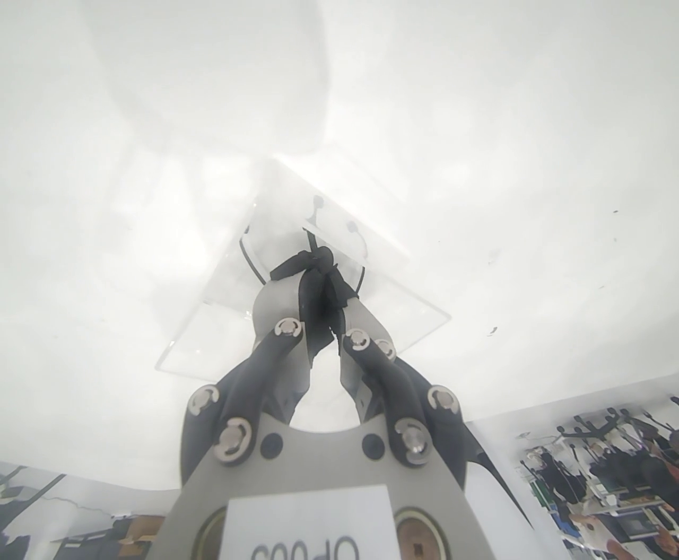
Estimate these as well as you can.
Input: What's the camera-distance offset of pixel [263, 381] beyond pixel [263, 543]?
1: 4.1 cm
2: 2.7 cm
Output: 2
Input: Which of pixel [100, 352] or pixel [165, 26] is the shorter distance from the camera?
1: pixel [100, 352]
2: pixel [165, 26]
Output: 2
Input: Say how far pixel [263, 543] is from pixel [100, 352].
1: 181.7 cm
2: 39.0 cm
3: 18.0 cm
4: 84.1 cm
Output: 3
Input: How far into the scene is pixel [159, 364], counting from the camera?
1: 36.9 cm
2: 17.3 cm
Output: 2
Input: Check: pixel [323, 321] nearer than 7 cm to camera?
1: Yes
2: No
Output: 2
Input: How far into the scene is pixel [351, 228], counting from the camera?
1: 3.9 cm
2: 6.9 cm
3: 12.2 cm
4: 2.2 cm
Output: 3
